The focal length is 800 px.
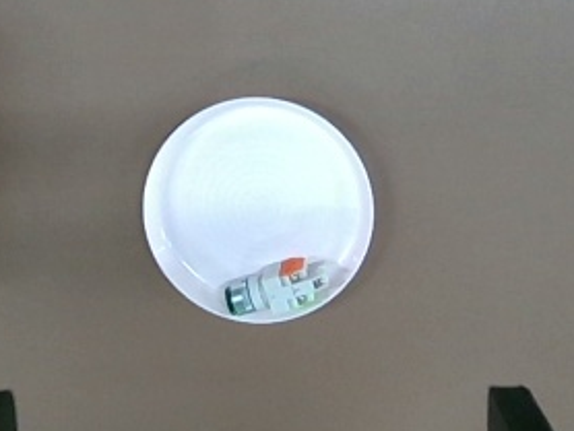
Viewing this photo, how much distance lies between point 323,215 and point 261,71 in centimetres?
12.7

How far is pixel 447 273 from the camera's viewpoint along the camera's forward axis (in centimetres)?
66.2

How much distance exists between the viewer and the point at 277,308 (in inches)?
25.52

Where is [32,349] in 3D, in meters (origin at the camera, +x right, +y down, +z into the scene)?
(-0.219, 0.113, 0.710)

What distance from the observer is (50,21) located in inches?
25.13

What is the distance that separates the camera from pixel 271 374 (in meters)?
0.697

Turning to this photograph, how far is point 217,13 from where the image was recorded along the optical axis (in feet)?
2.052

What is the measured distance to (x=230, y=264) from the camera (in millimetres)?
671

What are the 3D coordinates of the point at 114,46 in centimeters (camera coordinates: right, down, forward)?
(-14.0, -13.8, 63.9)

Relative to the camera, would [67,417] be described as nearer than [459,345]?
No

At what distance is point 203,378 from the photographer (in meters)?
0.703

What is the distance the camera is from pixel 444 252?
658 millimetres

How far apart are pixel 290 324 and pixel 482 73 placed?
0.855 feet

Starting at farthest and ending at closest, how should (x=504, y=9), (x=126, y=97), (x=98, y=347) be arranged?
(x=98, y=347) > (x=126, y=97) > (x=504, y=9)

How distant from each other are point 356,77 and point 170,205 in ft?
0.600

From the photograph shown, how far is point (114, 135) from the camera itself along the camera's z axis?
0.657 m

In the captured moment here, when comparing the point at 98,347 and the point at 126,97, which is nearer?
the point at 126,97

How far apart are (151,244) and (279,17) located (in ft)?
0.689

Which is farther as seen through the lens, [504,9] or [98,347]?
[98,347]

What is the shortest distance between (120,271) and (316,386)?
19.2cm

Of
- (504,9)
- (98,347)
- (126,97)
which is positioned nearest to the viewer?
(504,9)

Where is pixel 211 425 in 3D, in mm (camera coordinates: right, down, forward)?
(-64, 178, 713)

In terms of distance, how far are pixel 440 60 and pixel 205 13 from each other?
191mm
